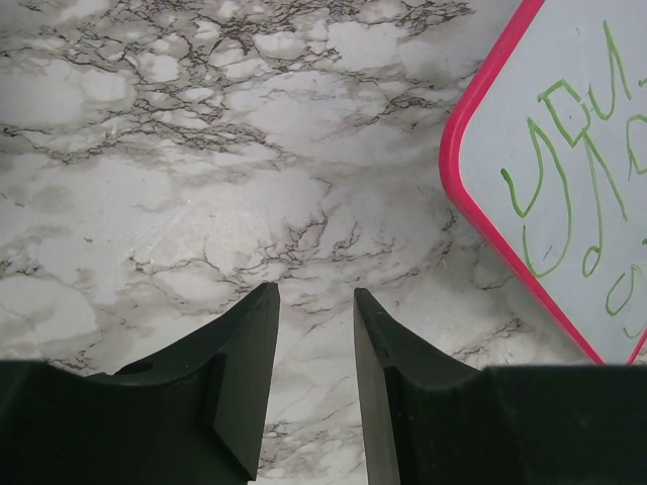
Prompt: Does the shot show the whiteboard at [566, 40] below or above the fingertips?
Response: above

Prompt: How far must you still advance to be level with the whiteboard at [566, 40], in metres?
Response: 0.093

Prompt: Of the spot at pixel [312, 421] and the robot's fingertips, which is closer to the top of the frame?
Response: the robot's fingertips

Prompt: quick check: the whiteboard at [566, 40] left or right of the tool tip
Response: right

